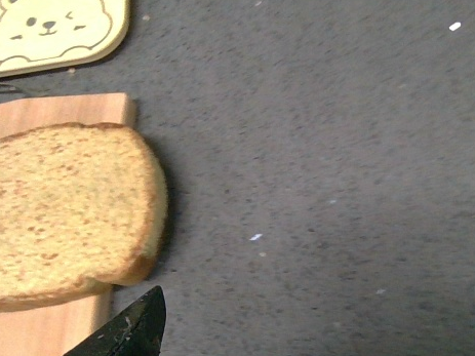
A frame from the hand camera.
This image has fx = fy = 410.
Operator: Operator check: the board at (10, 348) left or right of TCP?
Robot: Left
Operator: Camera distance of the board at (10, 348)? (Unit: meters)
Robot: About 0.216 m
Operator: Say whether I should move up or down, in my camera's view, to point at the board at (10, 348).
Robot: Down
